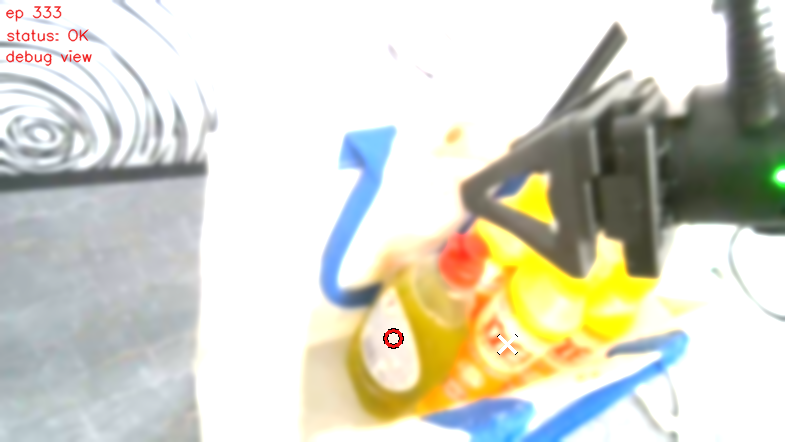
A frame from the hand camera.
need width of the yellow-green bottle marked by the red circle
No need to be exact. 8cm
